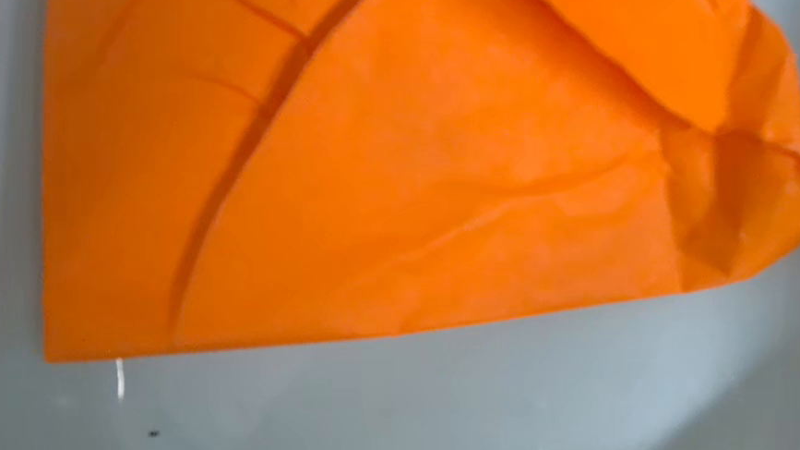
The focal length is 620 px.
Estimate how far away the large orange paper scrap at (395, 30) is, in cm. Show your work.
True size ≈ 9.9 cm
Endpoints: (45, 60), (749, 0)
Size in the image = √((749 − 45)² + (60 − 0)²) = 707 px
Depth = focal length × true size / size in the image = 620 × 9.9 / 707 = 8.7 cm
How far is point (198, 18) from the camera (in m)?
0.086
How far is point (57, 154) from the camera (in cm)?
8.4
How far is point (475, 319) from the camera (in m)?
0.087
